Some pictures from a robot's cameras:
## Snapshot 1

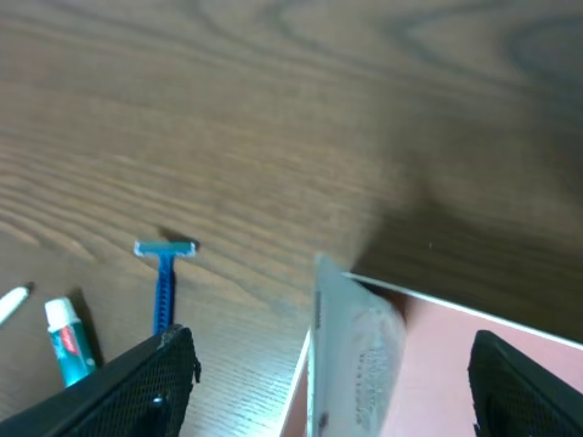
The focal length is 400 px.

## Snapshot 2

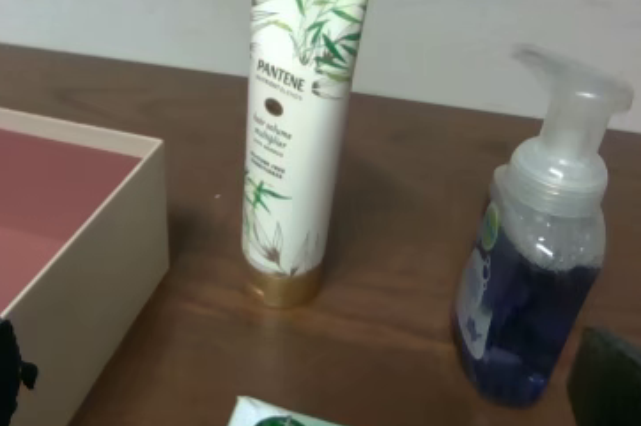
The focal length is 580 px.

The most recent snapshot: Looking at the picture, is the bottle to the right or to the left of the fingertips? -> right
